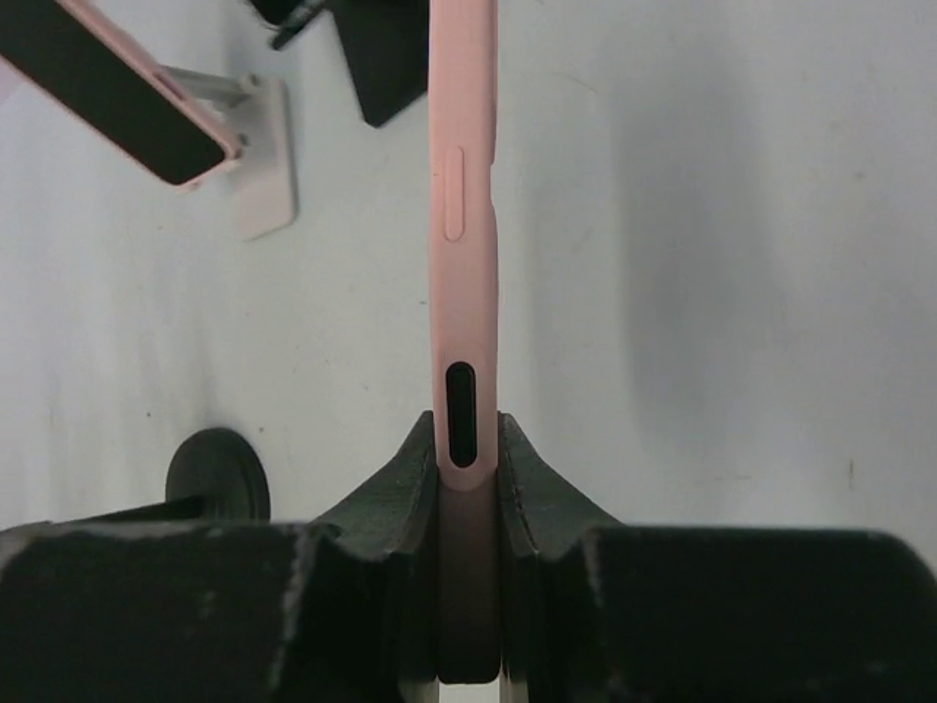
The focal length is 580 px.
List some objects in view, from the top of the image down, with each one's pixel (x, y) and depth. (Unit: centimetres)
- black plastic part: [385, 43]; 35.2 cm
- pink smartphone: [69, 49]; 30.5 cm
- white phone stand: [261, 185]; 41.4 cm
- pink smartphone: [463, 245]; 10.3 cm
- black round base: [218, 466]; 42.2 cm

